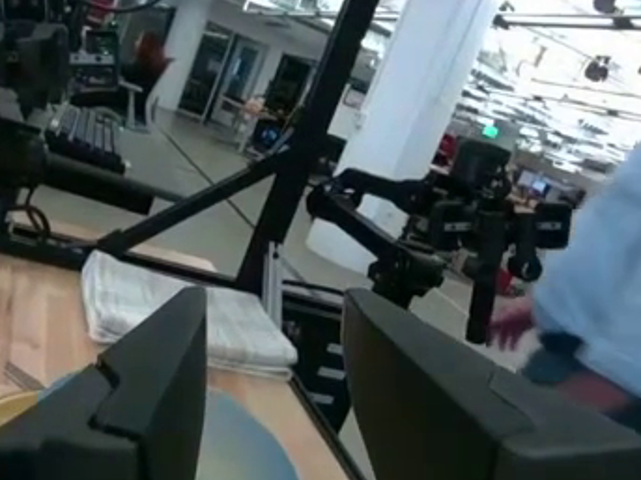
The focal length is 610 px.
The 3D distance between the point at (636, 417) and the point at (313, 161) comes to 53.6 cm.
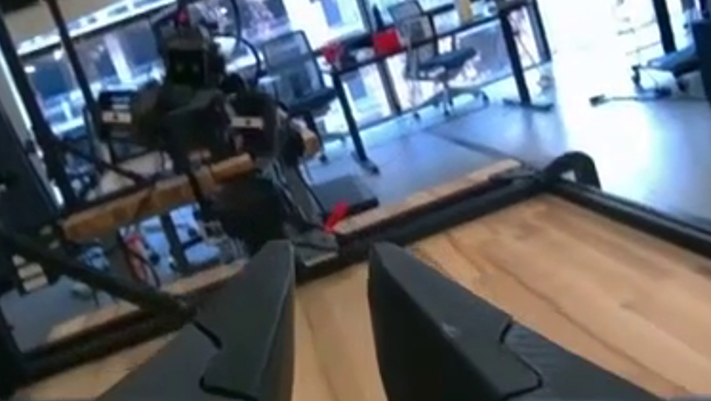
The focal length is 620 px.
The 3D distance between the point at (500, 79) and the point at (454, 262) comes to 448.3 cm.
